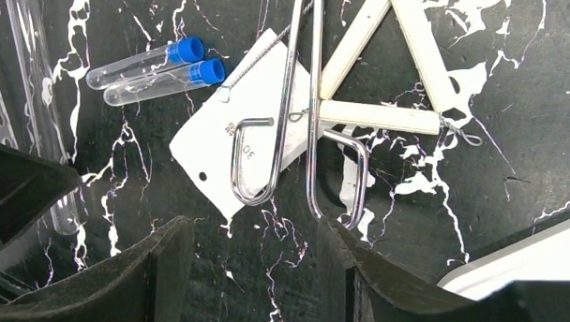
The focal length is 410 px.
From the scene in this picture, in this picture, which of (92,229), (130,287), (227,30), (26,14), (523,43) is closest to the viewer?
(130,287)

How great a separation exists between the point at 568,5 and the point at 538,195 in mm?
78

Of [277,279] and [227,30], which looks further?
[277,279]

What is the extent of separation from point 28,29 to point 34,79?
3.3 cm

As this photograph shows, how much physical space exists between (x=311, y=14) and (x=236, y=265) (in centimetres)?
15.4

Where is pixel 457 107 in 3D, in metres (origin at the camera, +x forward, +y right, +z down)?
(0.184, 0.077, -0.024)

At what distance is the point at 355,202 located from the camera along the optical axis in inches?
8.34

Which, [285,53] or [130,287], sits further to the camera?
[285,53]

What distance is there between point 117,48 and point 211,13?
0.230ft

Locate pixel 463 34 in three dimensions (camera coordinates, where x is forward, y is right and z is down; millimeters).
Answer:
(176, 76, -54)

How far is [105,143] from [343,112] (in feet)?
0.55

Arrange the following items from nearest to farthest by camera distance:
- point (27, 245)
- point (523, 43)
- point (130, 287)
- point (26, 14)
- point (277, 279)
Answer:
point (130, 287) < point (523, 43) < point (277, 279) < point (26, 14) < point (27, 245)

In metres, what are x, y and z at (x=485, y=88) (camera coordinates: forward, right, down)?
(0.178, 0.086, -0.031)

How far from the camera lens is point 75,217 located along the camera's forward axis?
0.993 ft

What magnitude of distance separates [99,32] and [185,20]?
0.209 feet

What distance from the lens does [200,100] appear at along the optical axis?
0.23 m

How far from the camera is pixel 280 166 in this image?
22.2 centimetres

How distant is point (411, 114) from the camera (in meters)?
0.18

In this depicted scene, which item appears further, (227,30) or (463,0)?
(227,30)

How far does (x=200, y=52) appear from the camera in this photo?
0.723 ft

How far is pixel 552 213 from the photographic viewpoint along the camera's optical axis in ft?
0.59

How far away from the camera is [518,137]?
0.585 feet

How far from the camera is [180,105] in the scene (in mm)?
240
